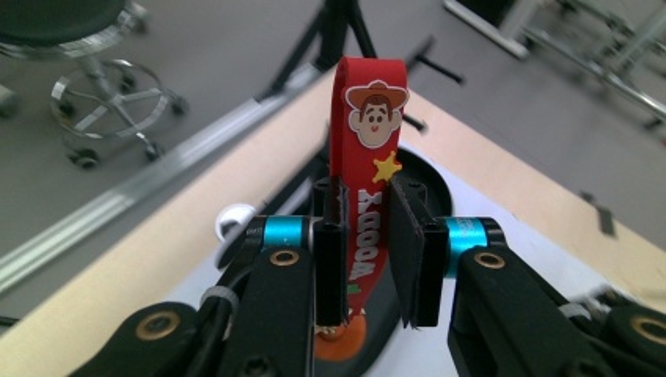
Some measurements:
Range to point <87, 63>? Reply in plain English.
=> It's roughly 0.91 meters from the lens.
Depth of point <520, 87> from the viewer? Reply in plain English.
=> The depth is 1.59 meters.
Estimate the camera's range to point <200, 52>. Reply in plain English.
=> Around 1.39 meters.
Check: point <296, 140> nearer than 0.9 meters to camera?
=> Yes
